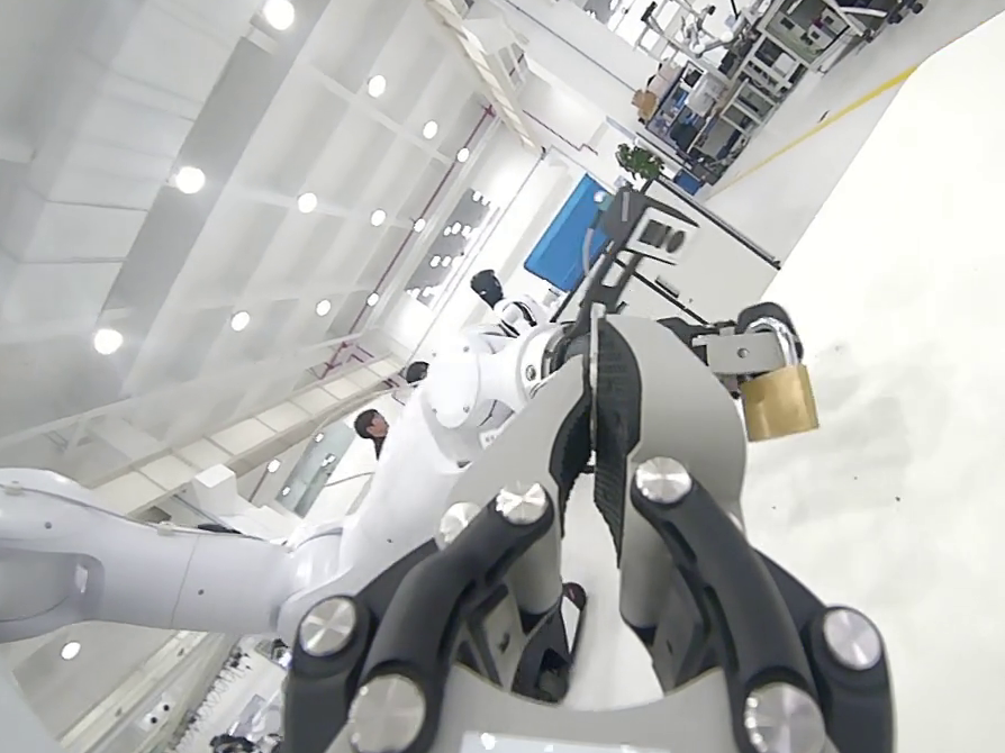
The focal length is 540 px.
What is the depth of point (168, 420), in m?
4.595
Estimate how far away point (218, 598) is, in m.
0.487
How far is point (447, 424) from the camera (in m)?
0.410
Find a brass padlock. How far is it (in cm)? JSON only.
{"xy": [779, 404], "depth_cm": 27.7}
